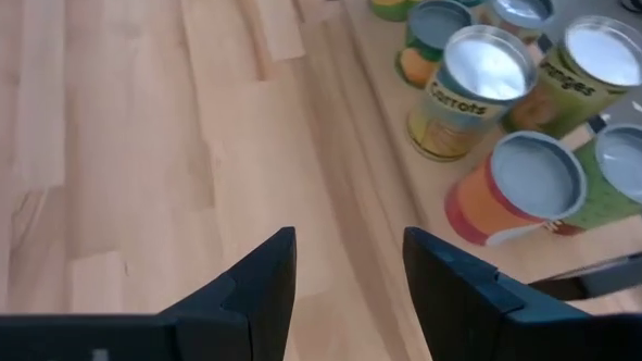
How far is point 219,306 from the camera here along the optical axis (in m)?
0.06

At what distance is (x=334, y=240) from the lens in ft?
1.14

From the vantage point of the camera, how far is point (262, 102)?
402 millimetres

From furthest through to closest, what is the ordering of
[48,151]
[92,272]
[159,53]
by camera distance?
1. [159,53]
2. [48,151]
3. [92,272]

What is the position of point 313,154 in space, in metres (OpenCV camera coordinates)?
(-0.008, -0.027, 0.381)

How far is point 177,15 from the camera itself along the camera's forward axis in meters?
0.44

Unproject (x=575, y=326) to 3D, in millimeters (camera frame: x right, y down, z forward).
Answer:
(32, 19, 45)

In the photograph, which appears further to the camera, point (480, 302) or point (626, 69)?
point (626, 69)

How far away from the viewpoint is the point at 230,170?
368mm

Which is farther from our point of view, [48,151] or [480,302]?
[48,151]

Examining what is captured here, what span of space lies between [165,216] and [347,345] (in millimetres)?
208

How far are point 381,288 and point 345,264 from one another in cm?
4.0

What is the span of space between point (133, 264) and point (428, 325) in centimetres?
31.3

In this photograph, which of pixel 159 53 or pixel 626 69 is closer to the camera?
pixel 626 69

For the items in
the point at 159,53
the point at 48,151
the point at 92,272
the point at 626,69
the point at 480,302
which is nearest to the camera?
the point at 480,302

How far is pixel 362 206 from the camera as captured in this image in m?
0.36

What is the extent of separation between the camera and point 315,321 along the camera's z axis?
0.32 meters

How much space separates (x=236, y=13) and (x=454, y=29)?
0.891 ft

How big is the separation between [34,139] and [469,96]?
1.378 ft

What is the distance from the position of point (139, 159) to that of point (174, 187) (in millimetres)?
50

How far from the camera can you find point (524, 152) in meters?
0.25

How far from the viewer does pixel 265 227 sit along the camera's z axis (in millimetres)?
347

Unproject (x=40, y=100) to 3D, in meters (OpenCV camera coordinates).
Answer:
(-0.305, -0.087, 0.385)
